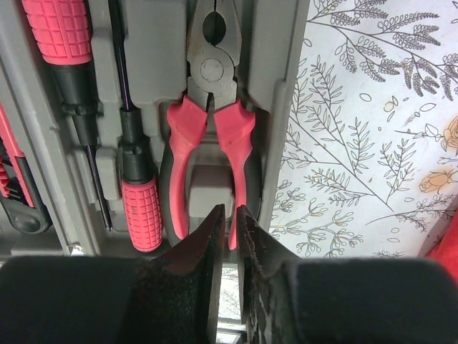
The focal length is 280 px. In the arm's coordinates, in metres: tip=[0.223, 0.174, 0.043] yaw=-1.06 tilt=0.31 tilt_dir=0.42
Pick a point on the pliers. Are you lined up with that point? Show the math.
Pliers: pixel (213, 61)
Where the gripper would land: (229, 189)
Gap right in the image ≈ -0.006 m
Gap up in the image ≈ 0.072 m
Image right, in the arm's axes = (cos(yaw), sin(yaw)) = (cos(-1.06), sin(-1.06)) = (0.489, -0.872)
Image up, in the arm's axes = (-sin(yaw), cos(yaw)) = (0.872, 0.489)
Move = gap right × image right + gap up × image up = -0.006 × (0.489, -0.872) + 0.072 × (0.872, 0.489) = (0.060, 0.040) m
New position = tip + move = (0.223, 0.174) + (0.060, 0.040) = (0.283, 0.214) m
Distance to move = √(0.060² + 0.040²) = 0.072 m
Lined up (within 0.02 m)? 0.072 ≥ 0.02, so no
